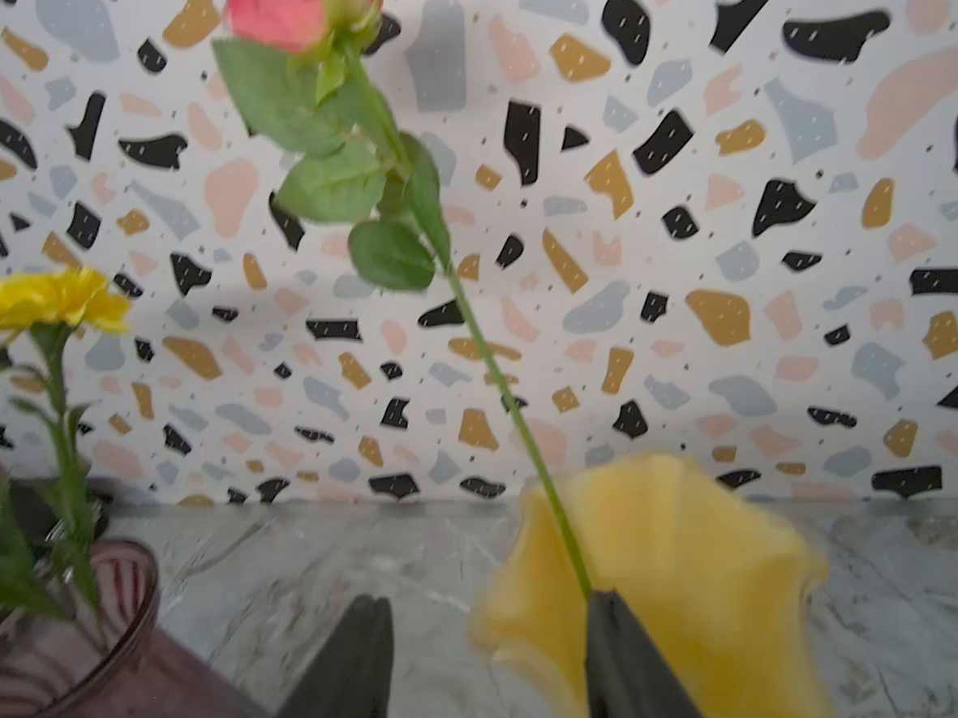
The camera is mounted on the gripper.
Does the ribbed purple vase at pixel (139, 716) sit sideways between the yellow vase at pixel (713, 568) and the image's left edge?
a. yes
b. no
a. yes
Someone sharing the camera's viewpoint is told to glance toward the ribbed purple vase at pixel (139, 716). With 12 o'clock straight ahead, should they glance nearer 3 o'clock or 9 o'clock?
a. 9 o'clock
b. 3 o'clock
a. 9 o'clock
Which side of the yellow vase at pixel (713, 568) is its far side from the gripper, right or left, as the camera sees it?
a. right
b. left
a. right
